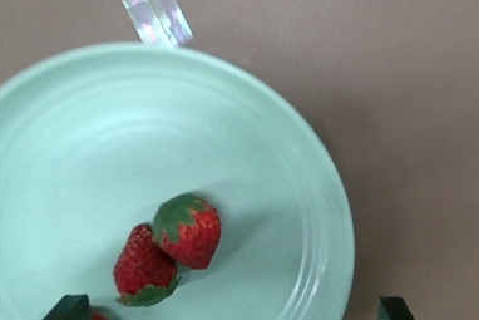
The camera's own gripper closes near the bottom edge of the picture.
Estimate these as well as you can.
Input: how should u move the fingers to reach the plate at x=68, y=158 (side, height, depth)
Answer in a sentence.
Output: You'd move 3.4 in left, 1.5 in up and 3.1 in forward.
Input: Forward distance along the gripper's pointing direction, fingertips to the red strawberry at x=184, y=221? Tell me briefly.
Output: Around 2.5 in forward.
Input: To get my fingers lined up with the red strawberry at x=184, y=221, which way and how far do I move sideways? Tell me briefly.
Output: 1.1 in left, approximately.
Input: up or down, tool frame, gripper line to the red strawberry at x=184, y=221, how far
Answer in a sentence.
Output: Go 0.4 in up.
